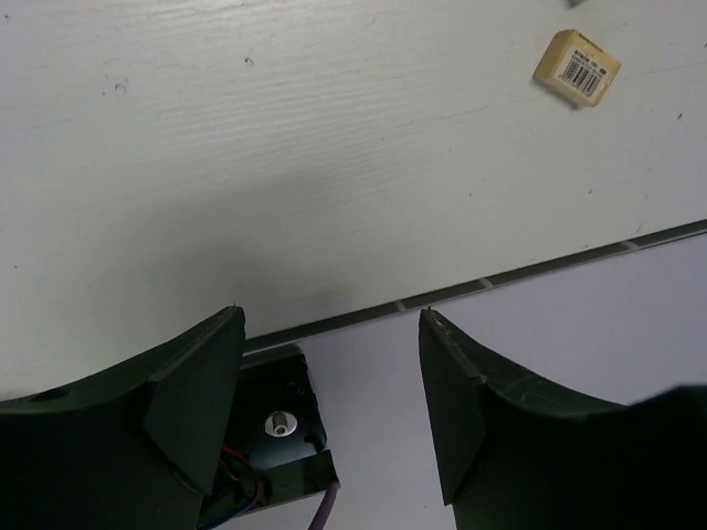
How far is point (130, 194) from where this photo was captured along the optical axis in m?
0.195

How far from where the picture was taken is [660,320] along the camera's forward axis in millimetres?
289

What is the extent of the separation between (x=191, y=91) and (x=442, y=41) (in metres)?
0.113

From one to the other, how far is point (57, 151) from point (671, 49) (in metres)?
0.294

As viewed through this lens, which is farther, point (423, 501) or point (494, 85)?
point (423, 501)

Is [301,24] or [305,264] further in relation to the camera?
[305,264]

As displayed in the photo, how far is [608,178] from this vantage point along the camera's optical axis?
23.9 centimetres

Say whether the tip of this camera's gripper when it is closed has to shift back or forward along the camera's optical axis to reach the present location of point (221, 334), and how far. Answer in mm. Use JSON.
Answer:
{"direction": "back", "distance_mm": 25}

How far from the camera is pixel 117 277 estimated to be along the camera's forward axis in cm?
20.9

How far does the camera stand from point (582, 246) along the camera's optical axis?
254mm

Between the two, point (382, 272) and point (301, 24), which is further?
point (382, 272)

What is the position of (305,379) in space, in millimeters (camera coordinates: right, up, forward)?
(-23, -64, 251)

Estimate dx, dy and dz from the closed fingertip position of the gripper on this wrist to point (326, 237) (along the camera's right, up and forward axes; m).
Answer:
(-0.004, 0.033, 0.072)

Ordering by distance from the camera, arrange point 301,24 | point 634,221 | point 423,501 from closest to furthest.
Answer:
point 301,24, point 634,221, point 423,501

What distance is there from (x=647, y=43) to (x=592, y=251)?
0.111 meters

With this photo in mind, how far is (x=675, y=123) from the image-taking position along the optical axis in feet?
0.765

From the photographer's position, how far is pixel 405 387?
26.9cm

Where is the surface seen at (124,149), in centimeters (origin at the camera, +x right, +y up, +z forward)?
(-9.6, 5.2, 18.7)

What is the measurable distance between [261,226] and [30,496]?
165 mm

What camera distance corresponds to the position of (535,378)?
87mm

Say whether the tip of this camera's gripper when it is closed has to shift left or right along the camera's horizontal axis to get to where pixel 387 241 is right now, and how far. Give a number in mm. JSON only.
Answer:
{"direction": "right", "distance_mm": 27}

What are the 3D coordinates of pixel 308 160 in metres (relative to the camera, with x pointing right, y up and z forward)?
(-0.017, 0.051, 0.204)

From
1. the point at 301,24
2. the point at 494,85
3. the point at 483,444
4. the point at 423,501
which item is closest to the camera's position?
the point at 483,444

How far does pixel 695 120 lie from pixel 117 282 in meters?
0.316

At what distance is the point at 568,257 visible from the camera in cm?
25.8

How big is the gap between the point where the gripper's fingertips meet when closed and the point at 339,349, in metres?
0.102

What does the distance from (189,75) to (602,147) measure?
0.690 ft
